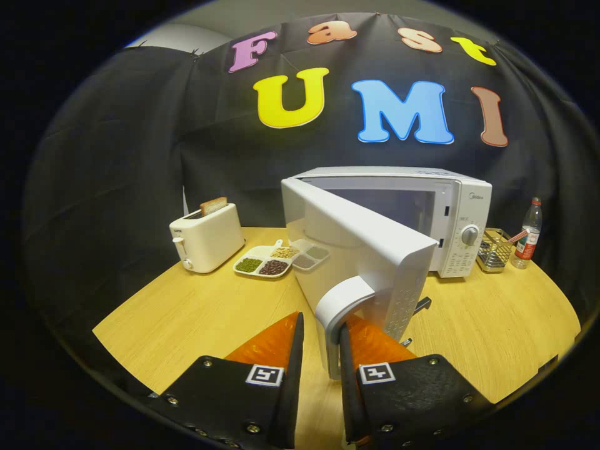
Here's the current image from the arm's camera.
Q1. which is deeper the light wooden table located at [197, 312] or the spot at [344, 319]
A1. The light wooden table located at [197, 312].

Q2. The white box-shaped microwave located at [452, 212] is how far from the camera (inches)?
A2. About 11.9 inches.

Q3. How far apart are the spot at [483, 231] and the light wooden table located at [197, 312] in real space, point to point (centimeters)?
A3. About 62.5 centimeters.

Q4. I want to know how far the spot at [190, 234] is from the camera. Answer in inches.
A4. About 18.5 inches.

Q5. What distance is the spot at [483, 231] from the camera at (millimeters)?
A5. About 279 millimeters.

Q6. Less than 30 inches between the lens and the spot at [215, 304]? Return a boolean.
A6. True

